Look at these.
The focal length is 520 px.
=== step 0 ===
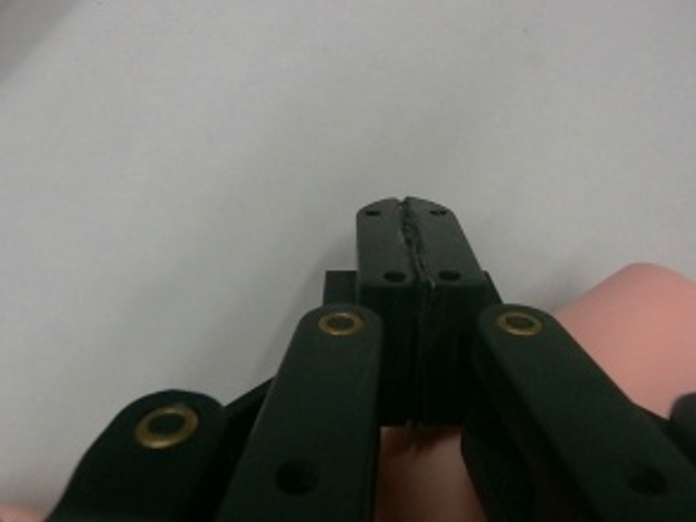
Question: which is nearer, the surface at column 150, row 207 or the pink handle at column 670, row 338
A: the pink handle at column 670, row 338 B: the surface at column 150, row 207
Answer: A

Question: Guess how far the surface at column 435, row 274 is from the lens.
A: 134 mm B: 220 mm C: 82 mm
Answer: C

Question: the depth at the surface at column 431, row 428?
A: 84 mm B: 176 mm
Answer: A

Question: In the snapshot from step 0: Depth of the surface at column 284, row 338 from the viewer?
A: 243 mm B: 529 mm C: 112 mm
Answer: C

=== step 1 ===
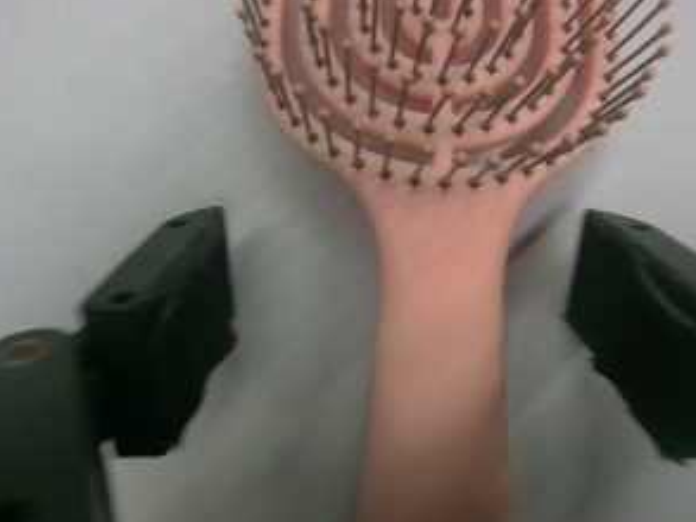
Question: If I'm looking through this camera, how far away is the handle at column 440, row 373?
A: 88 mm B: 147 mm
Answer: A

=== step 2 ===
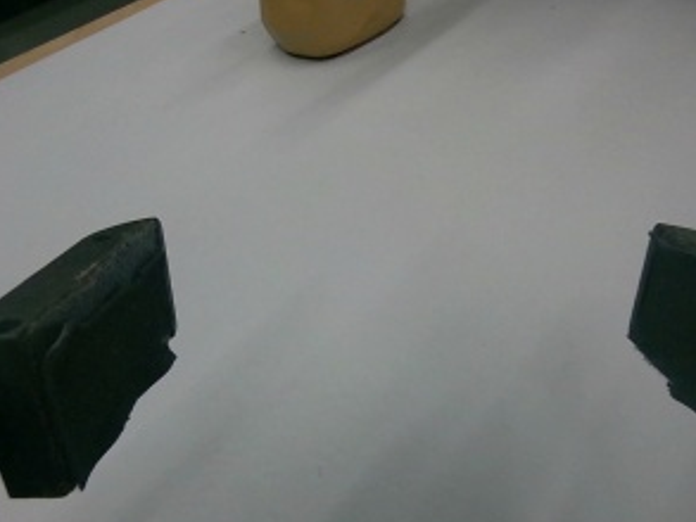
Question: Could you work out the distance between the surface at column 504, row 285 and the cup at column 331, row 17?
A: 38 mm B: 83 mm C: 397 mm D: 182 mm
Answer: D

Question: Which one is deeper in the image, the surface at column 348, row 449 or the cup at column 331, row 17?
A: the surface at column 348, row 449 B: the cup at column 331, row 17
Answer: B

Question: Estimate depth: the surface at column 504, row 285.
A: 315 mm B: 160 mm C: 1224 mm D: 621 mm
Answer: B

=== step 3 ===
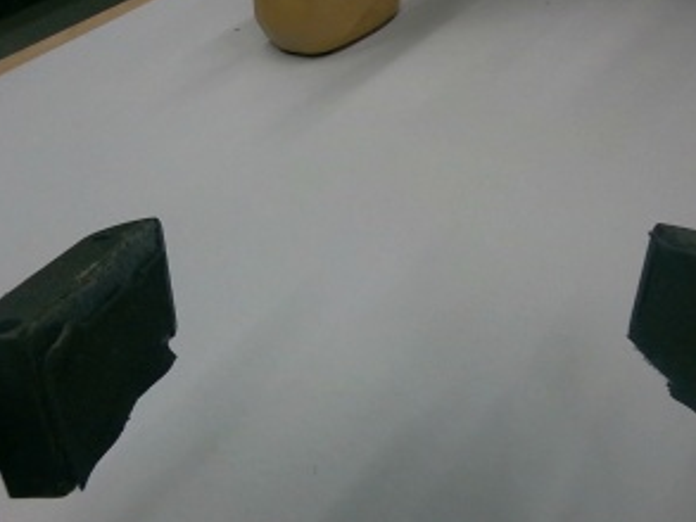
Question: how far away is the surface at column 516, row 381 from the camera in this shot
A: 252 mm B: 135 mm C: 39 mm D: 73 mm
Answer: B

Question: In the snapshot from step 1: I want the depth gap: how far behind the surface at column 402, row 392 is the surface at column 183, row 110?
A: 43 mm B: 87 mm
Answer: A

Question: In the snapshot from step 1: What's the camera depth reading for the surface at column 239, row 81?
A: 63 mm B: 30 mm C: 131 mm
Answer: C

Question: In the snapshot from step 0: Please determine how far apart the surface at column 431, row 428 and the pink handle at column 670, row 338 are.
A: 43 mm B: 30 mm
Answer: A

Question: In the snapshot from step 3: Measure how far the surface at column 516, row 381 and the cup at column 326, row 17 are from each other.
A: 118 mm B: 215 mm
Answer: B

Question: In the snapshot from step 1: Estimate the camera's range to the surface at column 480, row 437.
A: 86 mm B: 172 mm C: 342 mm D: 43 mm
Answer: A

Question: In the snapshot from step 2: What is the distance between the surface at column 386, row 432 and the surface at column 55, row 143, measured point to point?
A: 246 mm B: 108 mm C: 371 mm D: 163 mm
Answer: A

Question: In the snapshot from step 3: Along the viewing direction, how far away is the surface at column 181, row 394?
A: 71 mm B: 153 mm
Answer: B

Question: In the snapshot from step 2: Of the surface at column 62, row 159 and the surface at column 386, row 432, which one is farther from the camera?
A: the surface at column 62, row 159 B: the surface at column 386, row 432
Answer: A

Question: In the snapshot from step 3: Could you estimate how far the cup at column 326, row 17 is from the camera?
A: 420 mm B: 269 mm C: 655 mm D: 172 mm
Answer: B

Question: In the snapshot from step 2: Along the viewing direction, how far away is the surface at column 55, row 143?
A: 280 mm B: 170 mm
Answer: A

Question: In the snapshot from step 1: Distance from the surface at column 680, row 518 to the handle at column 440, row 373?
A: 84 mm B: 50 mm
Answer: A

